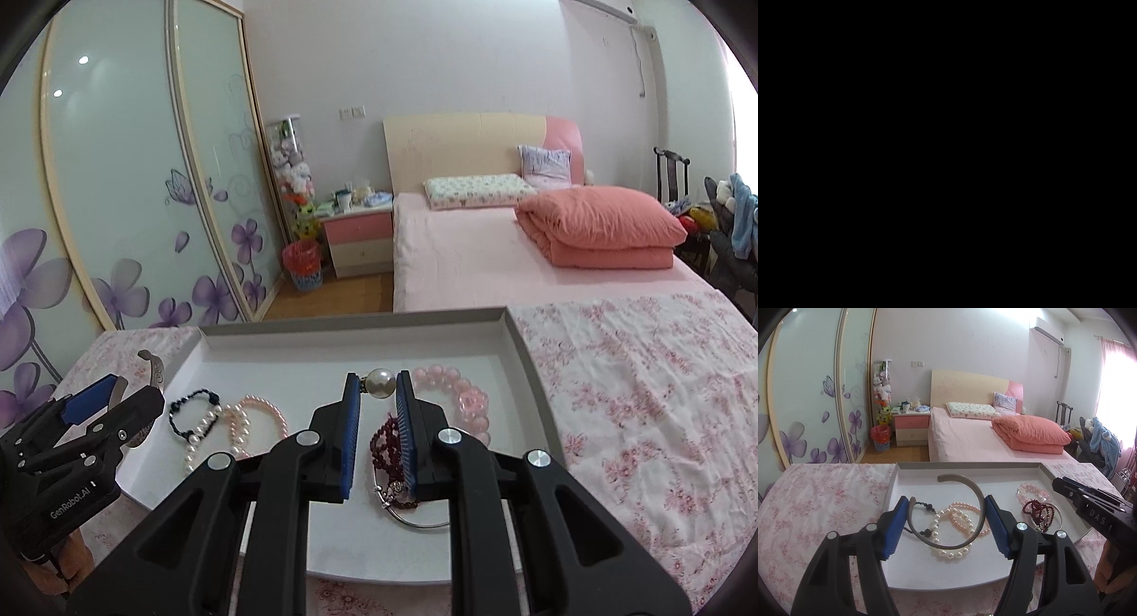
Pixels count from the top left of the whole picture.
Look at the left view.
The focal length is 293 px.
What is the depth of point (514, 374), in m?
0.207
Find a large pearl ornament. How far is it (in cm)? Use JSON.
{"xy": [381, 383], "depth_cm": 12.7}
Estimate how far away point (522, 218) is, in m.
1.221
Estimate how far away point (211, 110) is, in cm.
117.3
